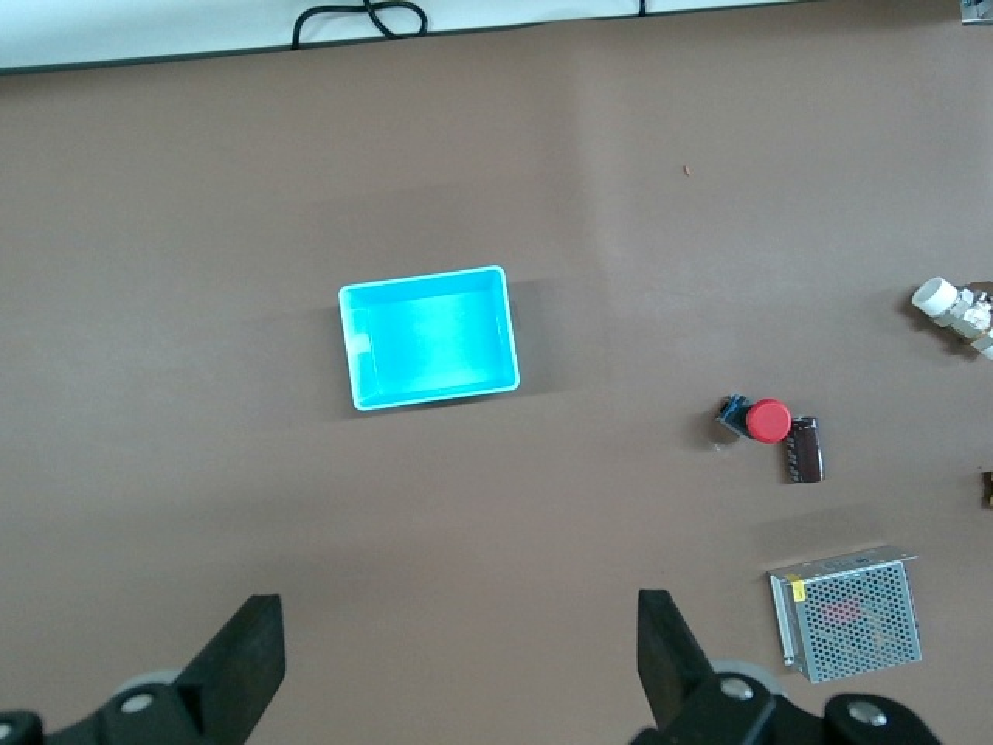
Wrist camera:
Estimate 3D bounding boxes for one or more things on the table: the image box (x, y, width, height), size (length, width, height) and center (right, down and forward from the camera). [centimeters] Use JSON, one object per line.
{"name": "blue plastic tray", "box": [340, 267, 180, 144], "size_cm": [14.9, 11.3, 5.1], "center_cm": [-6.0, -3.0, 56.1]}

